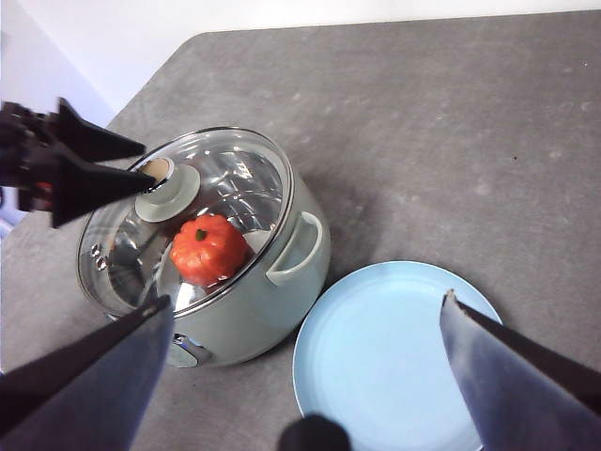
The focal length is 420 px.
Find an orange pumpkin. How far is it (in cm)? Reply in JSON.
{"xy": [208, 248], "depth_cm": 44.7}
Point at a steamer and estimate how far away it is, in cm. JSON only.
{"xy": [236, 283], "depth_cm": 36.2}
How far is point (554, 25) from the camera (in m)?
0.601
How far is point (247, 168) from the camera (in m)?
0.504
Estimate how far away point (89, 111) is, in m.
1.539
